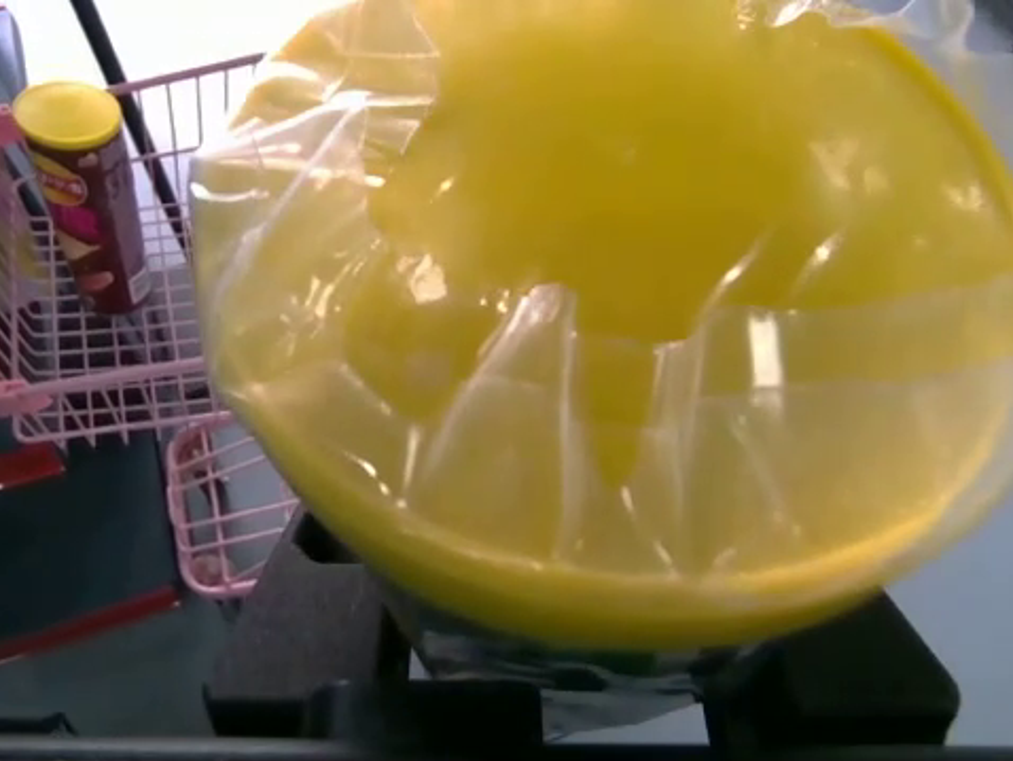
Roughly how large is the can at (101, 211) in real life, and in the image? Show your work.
Actual size ≈ 20.6 cm
Endpoints: (57, 83), (134, 307)
Size in pixels = sqrt((134 - 57)^2 + (307 - 83)^2) = 237 px
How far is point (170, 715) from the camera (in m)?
1.046
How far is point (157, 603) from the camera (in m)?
1.053
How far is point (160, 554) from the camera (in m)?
1.049
